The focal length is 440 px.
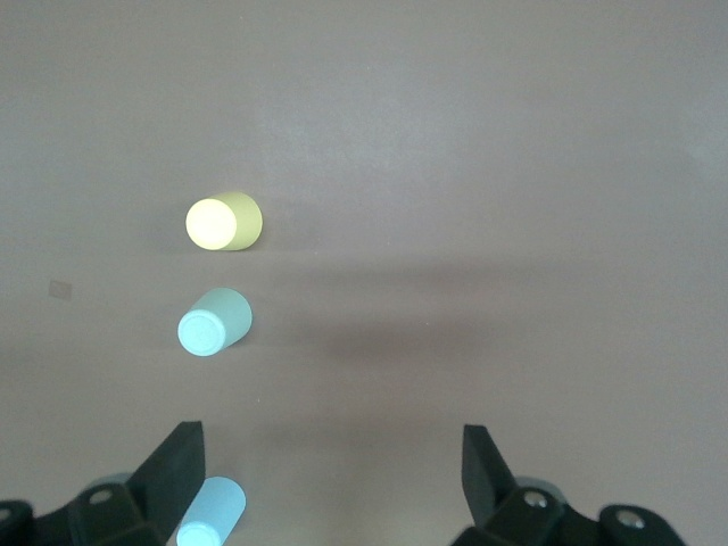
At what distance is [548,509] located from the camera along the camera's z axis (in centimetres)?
10.1

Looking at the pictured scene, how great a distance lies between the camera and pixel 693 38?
52.1cm

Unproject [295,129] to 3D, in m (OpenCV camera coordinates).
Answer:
(-0.089, -0.181, 0.545)

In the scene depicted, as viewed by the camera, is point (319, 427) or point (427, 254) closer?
point (427, 254)

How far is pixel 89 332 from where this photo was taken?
0.59 m

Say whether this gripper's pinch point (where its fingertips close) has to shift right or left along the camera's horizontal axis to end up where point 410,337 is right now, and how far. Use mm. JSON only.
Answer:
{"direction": "right", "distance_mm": 68}

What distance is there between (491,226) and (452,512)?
41.3 cm

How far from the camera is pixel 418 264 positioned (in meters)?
0.57

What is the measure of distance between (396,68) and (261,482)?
1.931 feet

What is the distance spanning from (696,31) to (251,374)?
0.70 meters

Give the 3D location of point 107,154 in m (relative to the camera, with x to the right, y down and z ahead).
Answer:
(-0.329, -0.153, 0.553)

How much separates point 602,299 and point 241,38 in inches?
22.13

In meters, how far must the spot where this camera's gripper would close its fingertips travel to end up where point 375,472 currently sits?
0.51

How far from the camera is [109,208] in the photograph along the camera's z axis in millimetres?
565

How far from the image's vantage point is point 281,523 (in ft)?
2.10

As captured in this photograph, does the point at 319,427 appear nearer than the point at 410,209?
No

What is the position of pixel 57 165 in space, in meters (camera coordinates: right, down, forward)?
(-0.395, -0.140, 0.556)

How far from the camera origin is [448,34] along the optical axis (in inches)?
20.61

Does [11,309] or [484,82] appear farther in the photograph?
[11,309]

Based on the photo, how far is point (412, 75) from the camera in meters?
0.53

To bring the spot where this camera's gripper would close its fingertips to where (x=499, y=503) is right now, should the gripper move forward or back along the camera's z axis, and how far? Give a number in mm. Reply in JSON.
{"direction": "back", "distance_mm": 50}

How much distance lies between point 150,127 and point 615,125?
1.895 feet

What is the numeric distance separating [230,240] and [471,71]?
35.0 centimetres

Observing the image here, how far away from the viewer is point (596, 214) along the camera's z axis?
0.56 meters

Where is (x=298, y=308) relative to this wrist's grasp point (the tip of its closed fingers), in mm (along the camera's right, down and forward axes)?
(-80, -15, 420)
